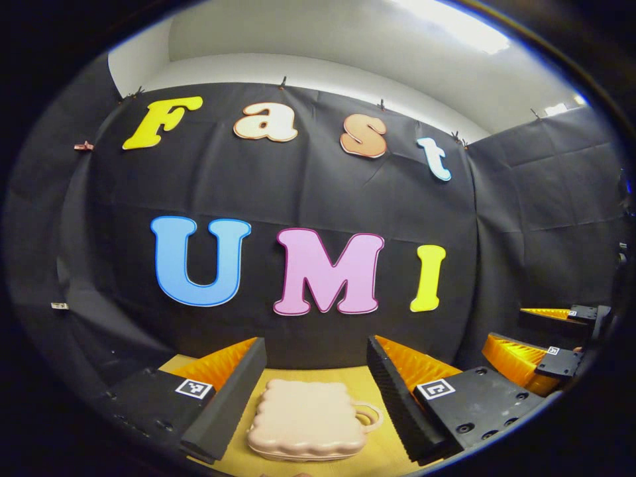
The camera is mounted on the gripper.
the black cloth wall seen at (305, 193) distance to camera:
0.703 m
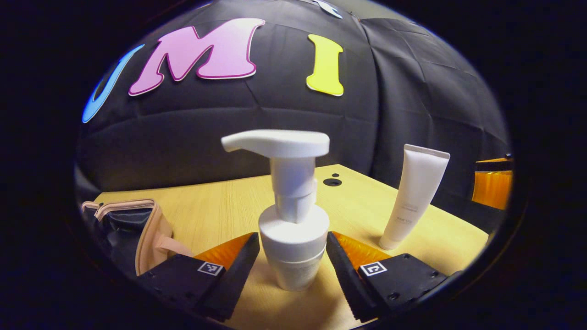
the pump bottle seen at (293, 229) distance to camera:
0.089 m
